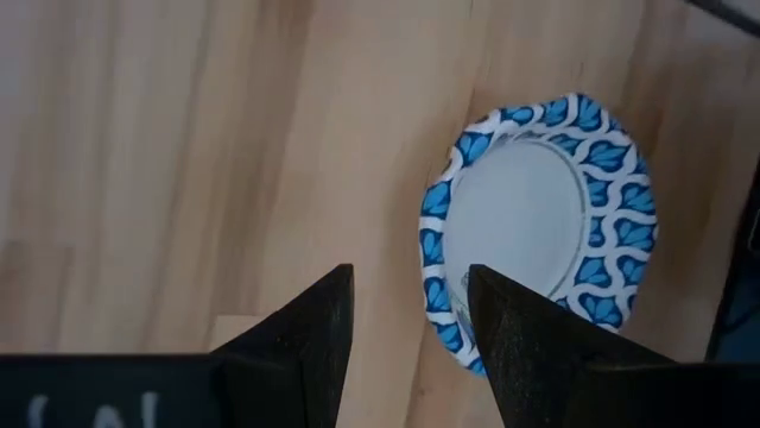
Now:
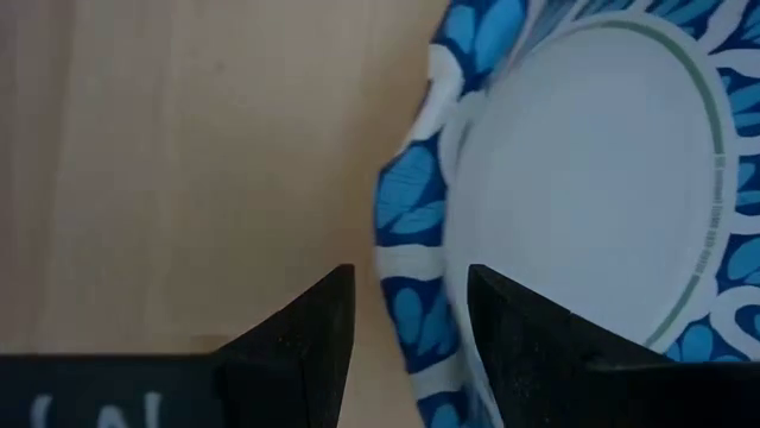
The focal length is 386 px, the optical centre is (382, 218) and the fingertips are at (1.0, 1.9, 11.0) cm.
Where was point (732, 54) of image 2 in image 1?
[587, 166]
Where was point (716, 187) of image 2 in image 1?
[580, 231]
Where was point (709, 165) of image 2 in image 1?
[576, 219]
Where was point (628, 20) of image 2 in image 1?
[541, 142]
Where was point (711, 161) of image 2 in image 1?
[578, 217]
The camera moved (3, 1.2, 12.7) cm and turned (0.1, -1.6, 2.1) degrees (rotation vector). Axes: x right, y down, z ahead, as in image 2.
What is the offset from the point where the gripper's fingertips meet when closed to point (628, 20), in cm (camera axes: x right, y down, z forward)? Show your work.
Match in image 1: (541, 142)
Lens distortion: small
Without the rotation = (541, 142) rotated by (-0.1, 1.6, -2.1) degrees = (551, 136)
Disparity in y = 136 - 20 = 116 px
Pixels from centre = 136 - 218 = -82 px
Depth = (focal length * move down - pixels from centre * move ahead) / disparity = (386 * 1.2 - (-82) * 12.7) / 116 = (463.2 - (-1041.4)) / 116 = 1504.6 / 116 = 13.0 cm
Right of the camera ~ 8.5 cm
Down from the camera ~ -6.8 cm
From the fingertips = (right, down, depth) - fingertips = (8.5, -6.8, 13.0) - (1.0, 1.9, 11.0) = (7.5, -8.7, 2.0) cm
Would the fingertips close on that exact spot? no
